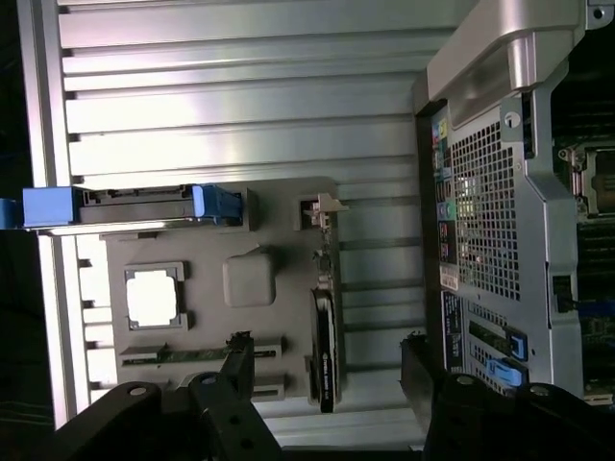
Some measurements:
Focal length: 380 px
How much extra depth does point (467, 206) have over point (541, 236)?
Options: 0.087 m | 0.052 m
0.087 m
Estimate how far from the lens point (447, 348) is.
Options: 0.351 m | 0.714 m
0.351 m
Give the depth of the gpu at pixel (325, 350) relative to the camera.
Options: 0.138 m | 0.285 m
0.285 m
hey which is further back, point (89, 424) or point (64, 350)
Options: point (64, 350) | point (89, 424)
point (64, 350)
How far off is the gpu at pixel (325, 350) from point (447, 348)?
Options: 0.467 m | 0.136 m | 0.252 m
0.136 m
